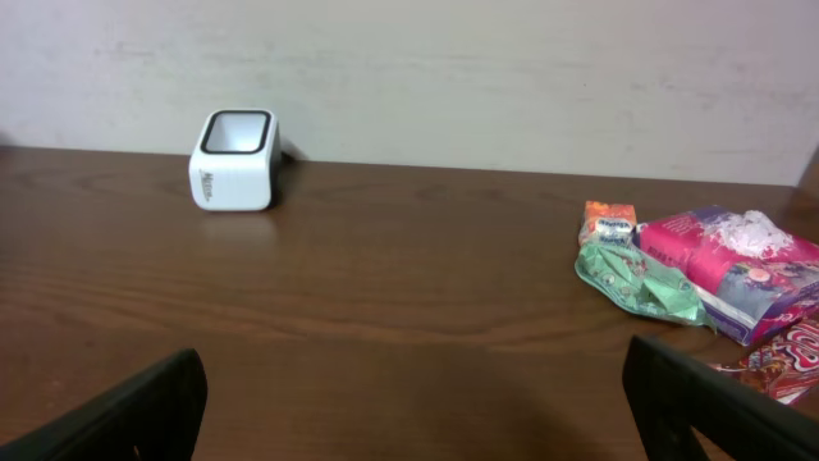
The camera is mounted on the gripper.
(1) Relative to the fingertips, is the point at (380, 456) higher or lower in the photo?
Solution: Lower
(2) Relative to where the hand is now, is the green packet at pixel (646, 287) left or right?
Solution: Right
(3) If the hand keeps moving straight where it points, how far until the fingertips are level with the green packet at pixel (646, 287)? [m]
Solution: ~0.214m
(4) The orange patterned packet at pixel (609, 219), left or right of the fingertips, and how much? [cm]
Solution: 21.3cm to the right
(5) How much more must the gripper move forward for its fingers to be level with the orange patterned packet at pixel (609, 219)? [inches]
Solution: ~13.0in
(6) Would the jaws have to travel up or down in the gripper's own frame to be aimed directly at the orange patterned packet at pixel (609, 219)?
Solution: Down
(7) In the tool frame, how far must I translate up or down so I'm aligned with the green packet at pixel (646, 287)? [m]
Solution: 0.111m down
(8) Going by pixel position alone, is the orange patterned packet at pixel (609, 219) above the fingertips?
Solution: Yes
